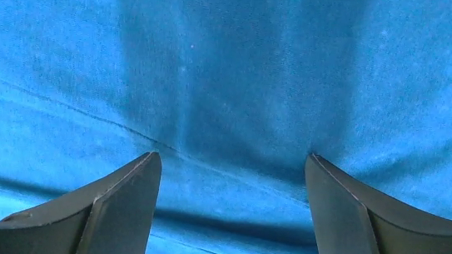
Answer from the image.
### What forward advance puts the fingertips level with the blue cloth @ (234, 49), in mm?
26 mm

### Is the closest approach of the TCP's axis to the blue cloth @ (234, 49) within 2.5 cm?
no

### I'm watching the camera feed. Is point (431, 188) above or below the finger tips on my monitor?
below

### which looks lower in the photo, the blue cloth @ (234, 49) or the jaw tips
the jaw tips

